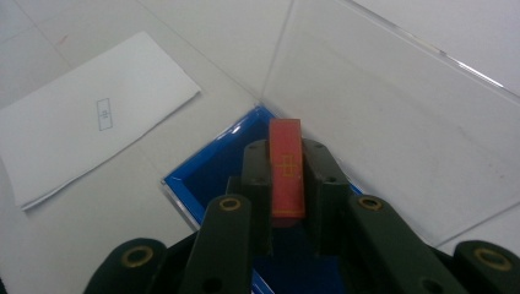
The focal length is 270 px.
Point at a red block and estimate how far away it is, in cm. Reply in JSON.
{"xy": [286, 156], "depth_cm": 9.3}
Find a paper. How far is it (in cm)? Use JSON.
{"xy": [75, 123], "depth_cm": 20.7}
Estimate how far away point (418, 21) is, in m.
0.245
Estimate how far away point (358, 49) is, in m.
0.230
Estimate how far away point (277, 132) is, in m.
0.097
